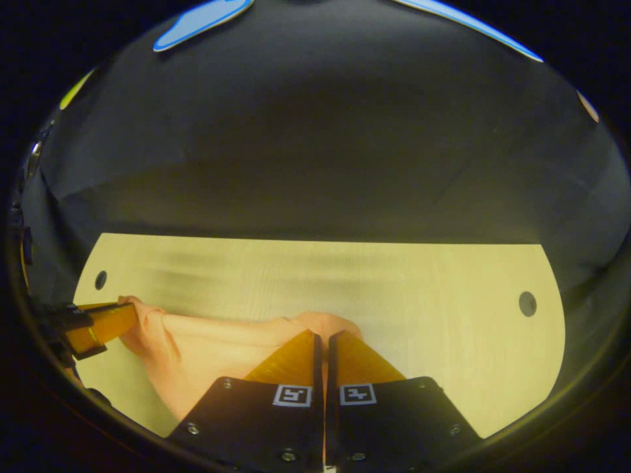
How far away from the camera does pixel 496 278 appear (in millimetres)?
336

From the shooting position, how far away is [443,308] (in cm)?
31.9

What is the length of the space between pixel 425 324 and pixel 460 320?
77 millimetres

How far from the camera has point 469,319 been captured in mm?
291

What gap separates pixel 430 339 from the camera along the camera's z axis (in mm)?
284

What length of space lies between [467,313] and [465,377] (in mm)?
147

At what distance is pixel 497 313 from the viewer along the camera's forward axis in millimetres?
283

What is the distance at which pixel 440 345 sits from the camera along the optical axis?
27.1 centimetres

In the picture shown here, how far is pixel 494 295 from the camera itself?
0.311 m

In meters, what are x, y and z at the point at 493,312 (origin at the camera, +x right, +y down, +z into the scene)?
(0.365, 0.175, 0.287)

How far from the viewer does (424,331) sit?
0.297 m

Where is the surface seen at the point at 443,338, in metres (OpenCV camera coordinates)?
(0.224, 0.204, 0.279)

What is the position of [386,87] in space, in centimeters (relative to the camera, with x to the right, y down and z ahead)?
(6.3, -15.7, 13.9)

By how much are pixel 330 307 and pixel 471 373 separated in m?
0.317

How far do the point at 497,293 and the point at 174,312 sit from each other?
692 mm

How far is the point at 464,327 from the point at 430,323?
0.247ft

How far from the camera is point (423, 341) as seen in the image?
0.284m
